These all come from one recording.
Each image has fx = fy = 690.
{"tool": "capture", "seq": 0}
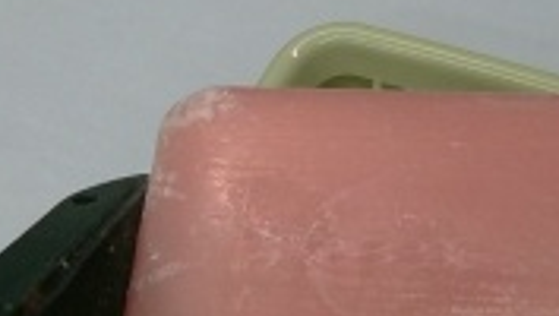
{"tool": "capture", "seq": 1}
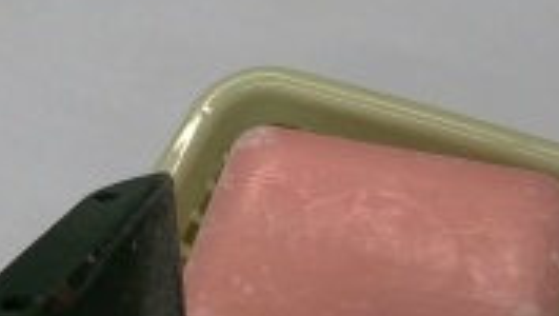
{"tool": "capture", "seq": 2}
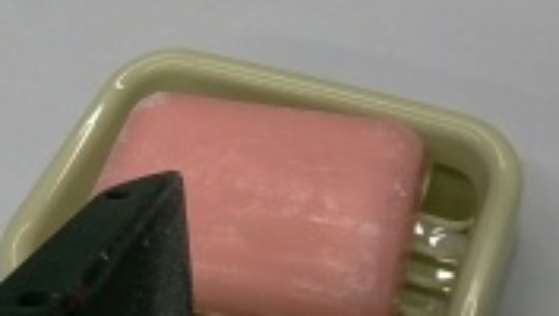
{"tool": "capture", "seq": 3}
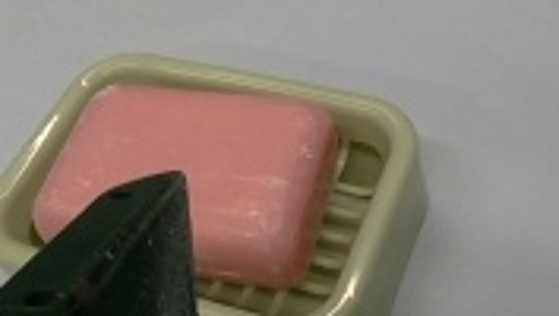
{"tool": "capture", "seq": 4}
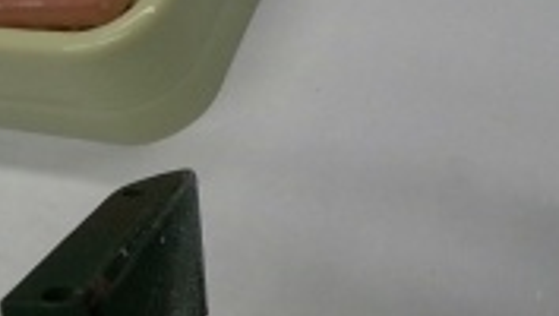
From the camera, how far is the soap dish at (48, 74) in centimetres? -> 17.1
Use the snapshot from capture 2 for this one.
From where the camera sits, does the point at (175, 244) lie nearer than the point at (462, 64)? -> yes
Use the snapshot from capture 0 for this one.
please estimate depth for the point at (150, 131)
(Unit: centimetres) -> 23.8
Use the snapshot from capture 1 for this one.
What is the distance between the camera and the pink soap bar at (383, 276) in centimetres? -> 13.3
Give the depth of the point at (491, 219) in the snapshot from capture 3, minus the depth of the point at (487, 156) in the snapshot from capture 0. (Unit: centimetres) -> 13.1
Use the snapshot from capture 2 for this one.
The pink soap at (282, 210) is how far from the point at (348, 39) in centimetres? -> 10.4
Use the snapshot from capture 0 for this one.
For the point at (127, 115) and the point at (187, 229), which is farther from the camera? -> point at (127, 115)
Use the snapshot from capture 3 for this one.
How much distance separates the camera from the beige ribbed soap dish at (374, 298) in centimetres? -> 18.4
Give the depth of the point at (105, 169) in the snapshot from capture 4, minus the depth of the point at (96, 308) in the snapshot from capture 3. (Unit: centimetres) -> 10.9
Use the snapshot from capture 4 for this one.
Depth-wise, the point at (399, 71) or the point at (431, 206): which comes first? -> point at (431, 206)
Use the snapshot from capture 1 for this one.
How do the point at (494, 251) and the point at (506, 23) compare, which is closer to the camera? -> point at (494, 251)
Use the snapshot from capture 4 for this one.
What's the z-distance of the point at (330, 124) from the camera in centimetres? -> 17.1
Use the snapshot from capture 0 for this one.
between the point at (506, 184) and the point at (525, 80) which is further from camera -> point at (525, 80)
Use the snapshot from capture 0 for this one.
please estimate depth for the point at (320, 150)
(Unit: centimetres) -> 8.5
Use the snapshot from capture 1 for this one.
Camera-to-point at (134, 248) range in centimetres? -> 8.7
